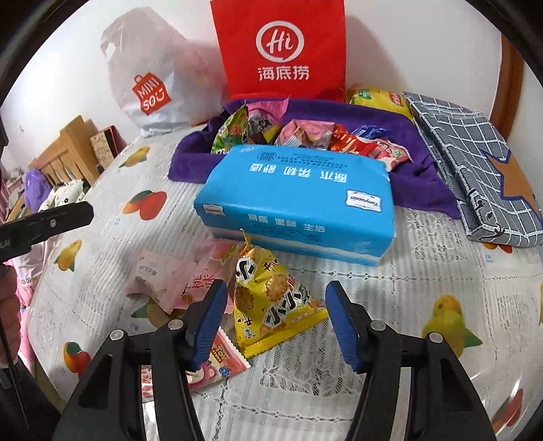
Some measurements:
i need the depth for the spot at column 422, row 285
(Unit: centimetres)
Depth: 15.0 cm.
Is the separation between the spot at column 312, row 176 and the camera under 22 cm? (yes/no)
Yes
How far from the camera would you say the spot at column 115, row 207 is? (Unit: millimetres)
Roughly 259 mm.
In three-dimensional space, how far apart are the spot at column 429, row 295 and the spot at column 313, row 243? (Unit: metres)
0.121 m
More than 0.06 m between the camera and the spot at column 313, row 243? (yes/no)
Yes
